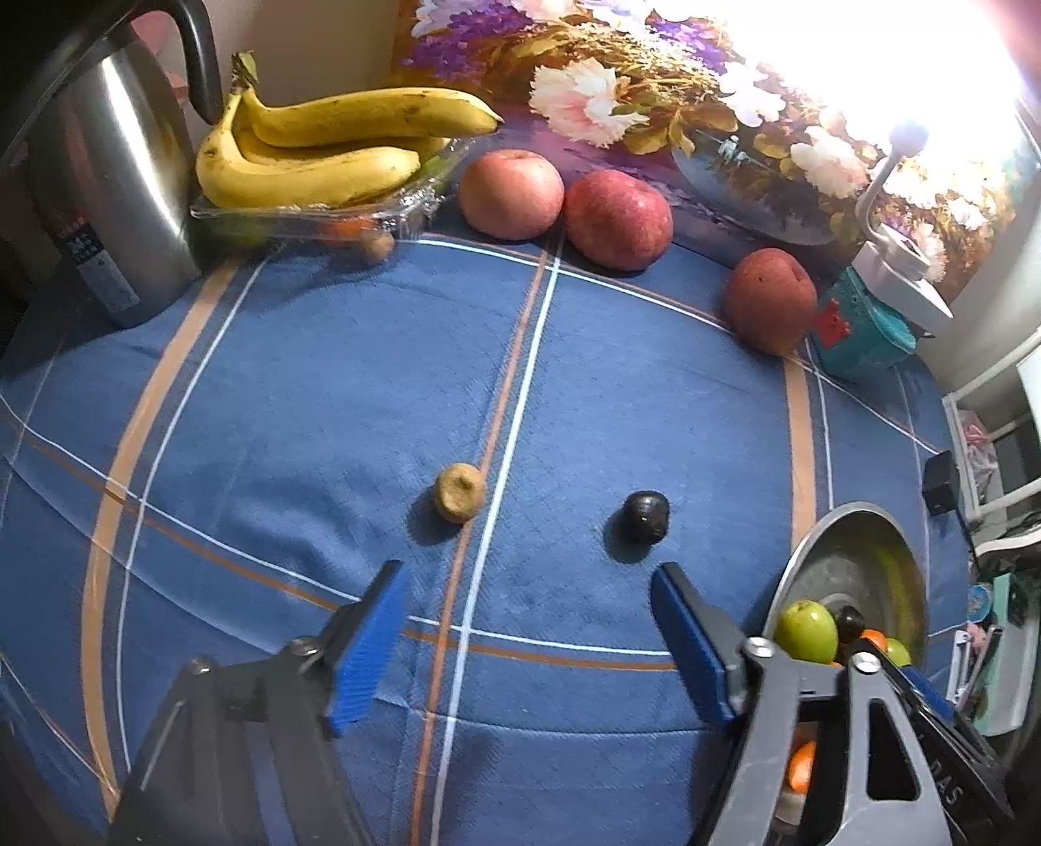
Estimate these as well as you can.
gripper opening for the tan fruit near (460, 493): 24 millimeters
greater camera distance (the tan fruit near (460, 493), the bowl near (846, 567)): the bowl
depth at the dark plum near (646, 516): 184 millimeters
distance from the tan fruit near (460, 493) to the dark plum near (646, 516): 88 millimeters
